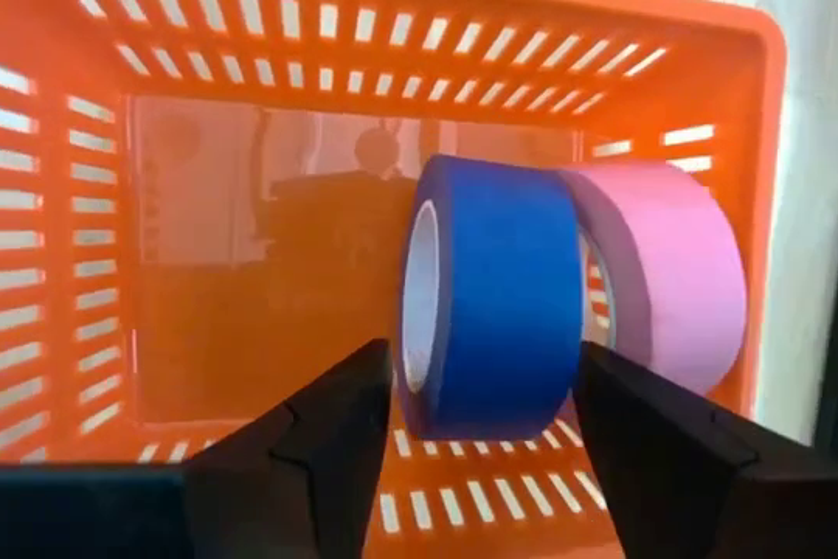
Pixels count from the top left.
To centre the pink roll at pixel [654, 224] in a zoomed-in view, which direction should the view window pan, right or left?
Right
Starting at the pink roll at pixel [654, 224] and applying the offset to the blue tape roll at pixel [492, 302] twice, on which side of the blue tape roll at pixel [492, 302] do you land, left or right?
Left
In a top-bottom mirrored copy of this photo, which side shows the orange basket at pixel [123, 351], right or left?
Left
